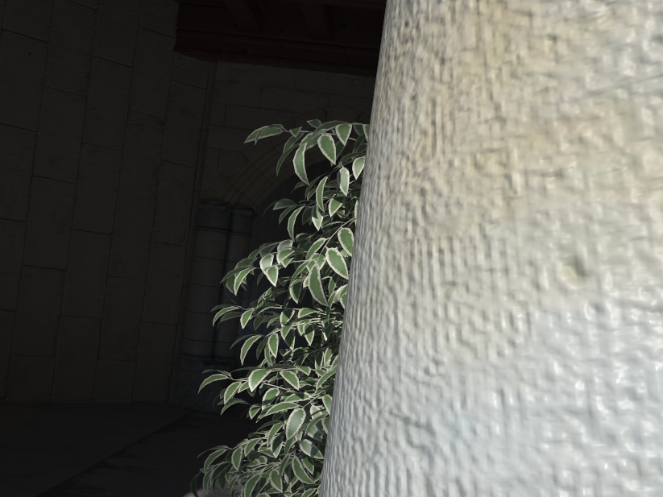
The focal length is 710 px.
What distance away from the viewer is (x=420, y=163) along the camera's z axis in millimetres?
224

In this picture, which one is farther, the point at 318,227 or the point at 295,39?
the point at 295,39

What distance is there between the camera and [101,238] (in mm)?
5701

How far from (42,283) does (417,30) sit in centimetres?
567

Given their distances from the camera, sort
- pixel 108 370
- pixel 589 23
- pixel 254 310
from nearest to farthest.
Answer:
pixel 589 23, pixel 254 310, pixel 108 370

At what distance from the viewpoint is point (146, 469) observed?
13.3 feet

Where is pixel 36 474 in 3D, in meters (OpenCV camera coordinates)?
(-1.56, 1.19, 3.68)

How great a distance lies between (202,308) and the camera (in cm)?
593

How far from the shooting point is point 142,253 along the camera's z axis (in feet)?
19.4

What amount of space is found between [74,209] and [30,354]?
1171mm

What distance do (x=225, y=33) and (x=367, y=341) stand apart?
608 cm

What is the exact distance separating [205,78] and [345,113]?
1.25 m

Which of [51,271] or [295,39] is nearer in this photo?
[51,271]

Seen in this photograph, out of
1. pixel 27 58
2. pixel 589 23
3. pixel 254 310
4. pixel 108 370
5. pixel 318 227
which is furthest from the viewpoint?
pixel 108 370

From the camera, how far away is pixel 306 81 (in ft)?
19.7

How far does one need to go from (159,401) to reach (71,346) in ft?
2.99

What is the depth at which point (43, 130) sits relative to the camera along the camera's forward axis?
5425 mm

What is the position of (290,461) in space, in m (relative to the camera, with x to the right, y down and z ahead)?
(-0.08, 0.41, 1.34)

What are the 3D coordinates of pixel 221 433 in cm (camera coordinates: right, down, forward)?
(-81, 137, 520)

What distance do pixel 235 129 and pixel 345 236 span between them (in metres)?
5.01

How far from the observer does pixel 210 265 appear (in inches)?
234

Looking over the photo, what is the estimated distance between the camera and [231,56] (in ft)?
19.6

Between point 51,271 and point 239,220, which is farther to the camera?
point 239,220
